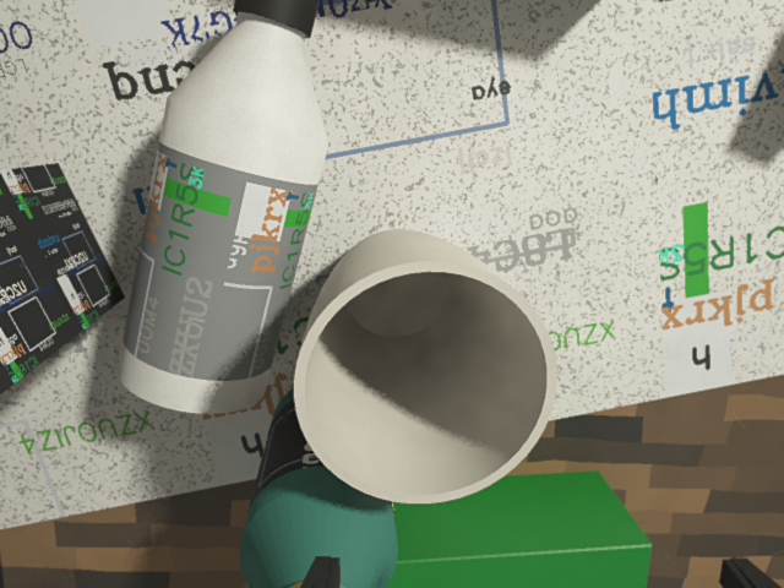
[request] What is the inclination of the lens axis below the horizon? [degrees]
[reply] 73
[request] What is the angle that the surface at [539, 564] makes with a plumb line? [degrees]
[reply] 90
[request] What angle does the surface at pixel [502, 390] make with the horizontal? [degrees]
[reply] 87
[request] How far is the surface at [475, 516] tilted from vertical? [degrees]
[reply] 0
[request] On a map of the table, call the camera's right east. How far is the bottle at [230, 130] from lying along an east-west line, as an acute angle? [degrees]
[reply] 74
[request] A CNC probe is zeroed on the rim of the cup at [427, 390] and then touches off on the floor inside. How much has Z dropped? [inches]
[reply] 4.5
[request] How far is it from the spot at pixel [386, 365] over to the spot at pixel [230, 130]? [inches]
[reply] 4.9
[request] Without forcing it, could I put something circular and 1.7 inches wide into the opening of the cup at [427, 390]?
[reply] Yep.
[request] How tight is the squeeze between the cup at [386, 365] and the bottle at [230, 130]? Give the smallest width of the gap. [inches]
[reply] 0.6
